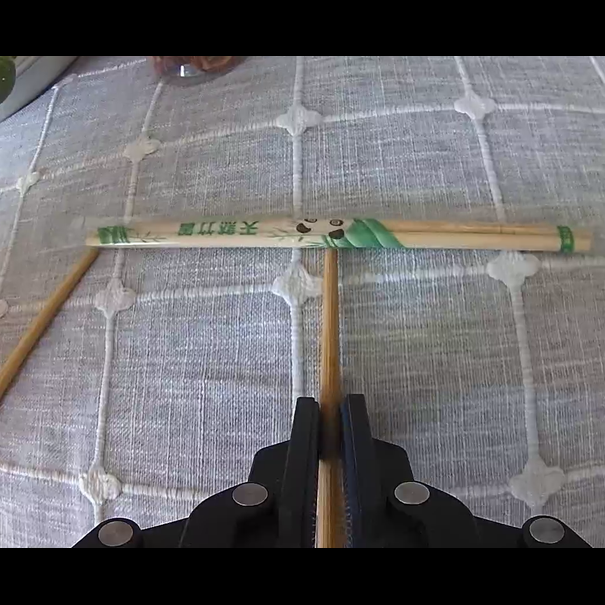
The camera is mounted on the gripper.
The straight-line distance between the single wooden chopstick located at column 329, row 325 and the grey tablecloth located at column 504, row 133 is 4 inches.
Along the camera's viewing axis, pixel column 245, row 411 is 5 inches out.
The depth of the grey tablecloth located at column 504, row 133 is 6 inches.
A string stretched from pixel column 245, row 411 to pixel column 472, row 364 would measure 3 inches.
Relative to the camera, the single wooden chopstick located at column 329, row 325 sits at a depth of 5 inches.
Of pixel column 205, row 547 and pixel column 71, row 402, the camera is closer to pixel column 205, row 547.
